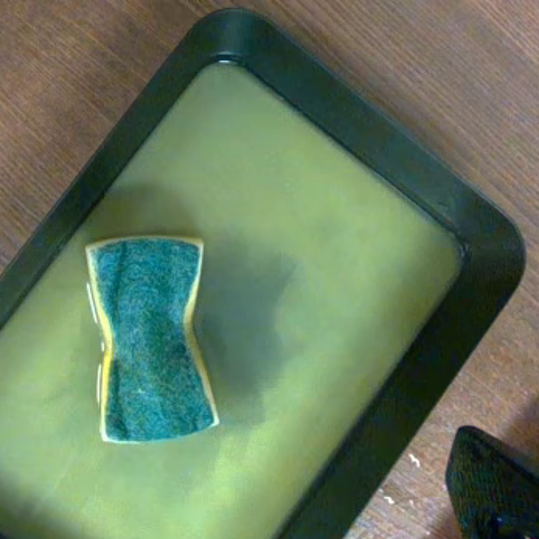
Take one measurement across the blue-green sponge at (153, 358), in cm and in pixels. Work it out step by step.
Real size ~ 9.0 cm
Endpoints: (143, 237), (161, 439)
Apparent size = sqrt((161 - 143)**2 + (439 - 237)**2) = 203 px
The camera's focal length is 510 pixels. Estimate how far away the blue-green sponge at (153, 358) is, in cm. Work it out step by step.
Depth = focal length * real size / apparent size = 510 * 9.0 / 203 = 22.6 cm
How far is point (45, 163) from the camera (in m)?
0.249
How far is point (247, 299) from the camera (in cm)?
25.7
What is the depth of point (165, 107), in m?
0.249
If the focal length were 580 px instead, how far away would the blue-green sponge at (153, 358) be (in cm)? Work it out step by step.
Depth = focal length * real size / apparent size = 580 * 9.0 / 203 = 25.7 cm
